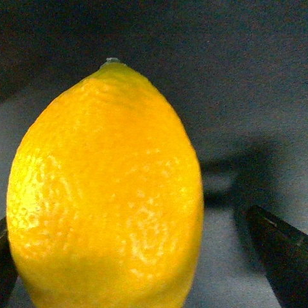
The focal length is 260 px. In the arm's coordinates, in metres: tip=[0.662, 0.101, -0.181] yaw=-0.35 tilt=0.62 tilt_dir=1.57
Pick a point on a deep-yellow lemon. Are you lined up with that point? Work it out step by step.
Deep-yellow lemon: at (106, 193)
Going straight down, the gripper lands at: (136, 214)
Offset right in the image: about -0.002 m
Offset up in the image: about 0.011 m
Image right, in the arm's axes = (cos(yaw), sin(yaw)) = (cos(-0.35), sin(-0.35)) = (0.939, -0.343)
Image up, in the arm's axes = (-sin(yaw), cos(yaw)) = (0.343, 0.939)
Move = offset right * image right + offset up * image up = -0.002 * (0.939, -0.343) + 0.011 * (0.343, 0.939) = (0.002, 0.011) m
New position = tip + move = (0.662, 0.101) + (0.002, 0.011) = (0.664, 0.112) m
Distance to move = sqrt(0.002^2 + 0.011^2) = 0.011 m
Lined up (within 0.02 m)? 0.011 < 0.02, so yes
